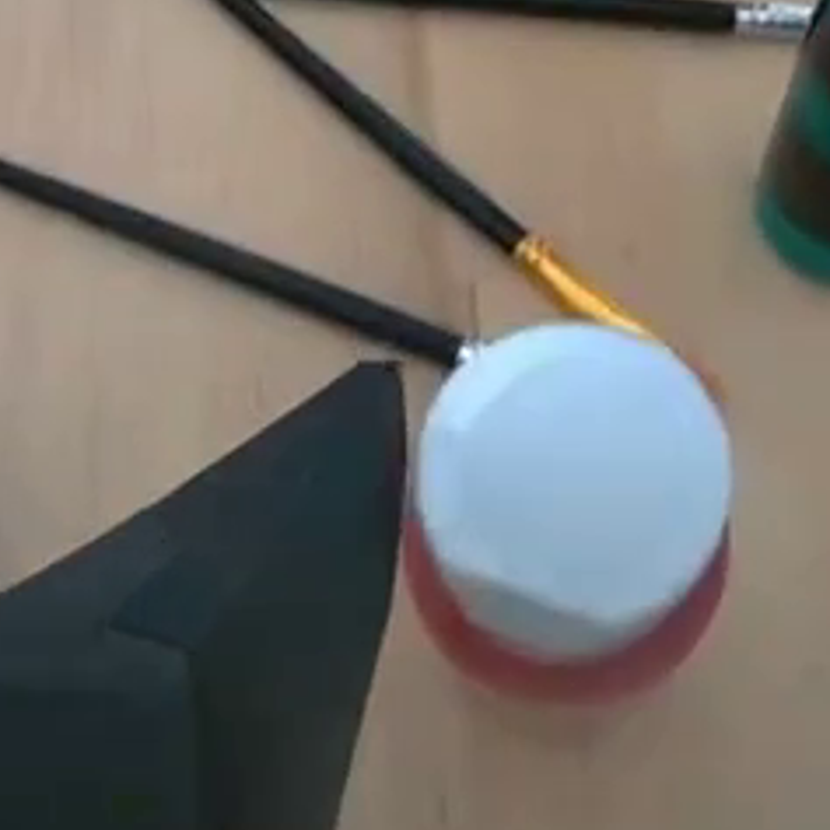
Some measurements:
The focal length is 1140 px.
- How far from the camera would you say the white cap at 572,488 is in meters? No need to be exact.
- 0.09 metres.
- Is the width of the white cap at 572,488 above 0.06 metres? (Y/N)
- N.
